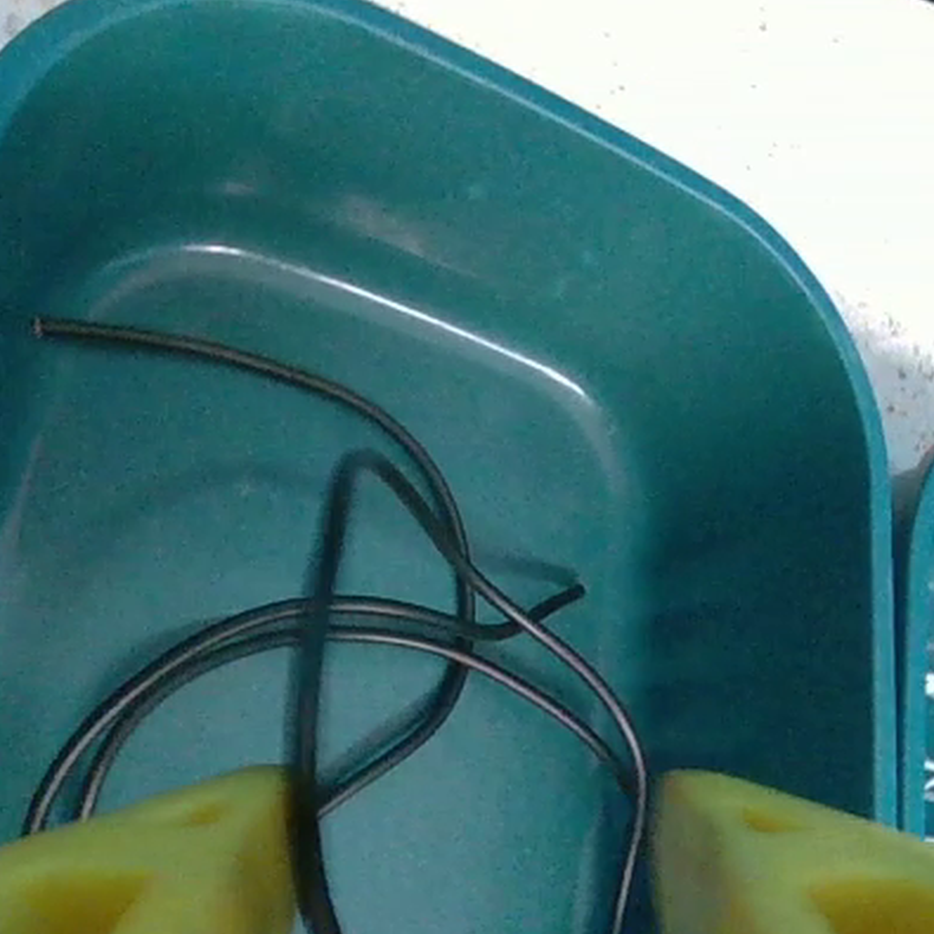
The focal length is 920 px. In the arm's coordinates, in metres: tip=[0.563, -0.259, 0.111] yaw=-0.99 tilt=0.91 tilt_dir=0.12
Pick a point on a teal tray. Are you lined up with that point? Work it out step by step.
Teal tray: at (247, 161)
Where the gripper would land if lowered straight down: (240, 797)
Error right in the picture: about -0.016 m
Error up in the picture: about 0.110 m
Picture right, in the arm's axes = (cos(yaw), sin(yaw)) = (cos(-0.99), sin(-0.99)) = (0.549, -0.836)
Picture up, in the arm's axes = (-sin(yaw), cos(yaw)) = (0.836, 0.549)
Move = error right * picture right + error up * picture up = -0.016 * (0.549, -0.836) + 0.110 * (0.836, 0.549) = (0.083, 0.074) m
Target = tip + move = (0.563, -0.259) + (0.083, 0.074) = (0.646, -0.185) m
Distance to move = sqrt(0.083^2 + 0.074^2) = 0.111 m
Lined up (within 0.02 m)? 0.111 >= 0.02, so no
